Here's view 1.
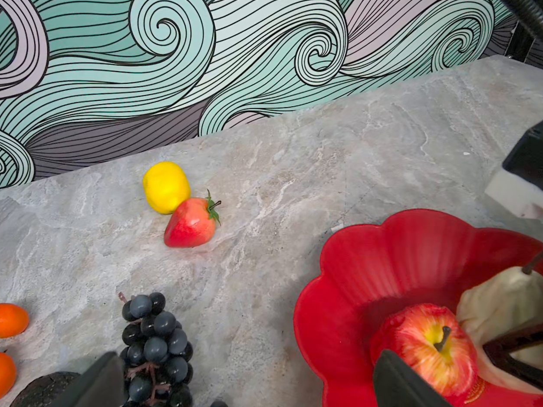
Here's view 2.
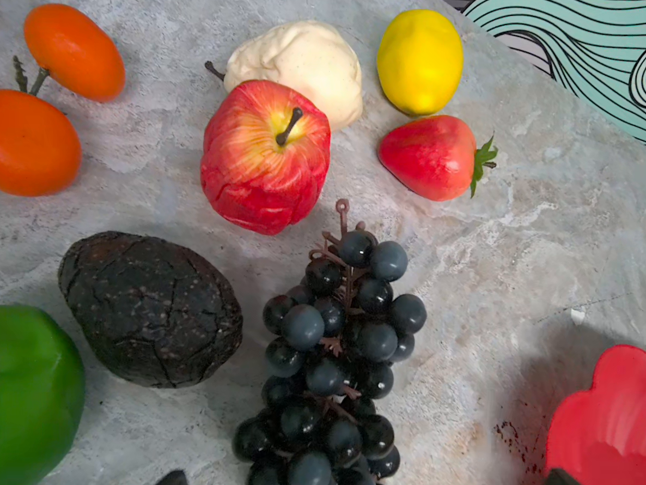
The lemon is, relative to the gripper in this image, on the right.
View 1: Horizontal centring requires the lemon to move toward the right.
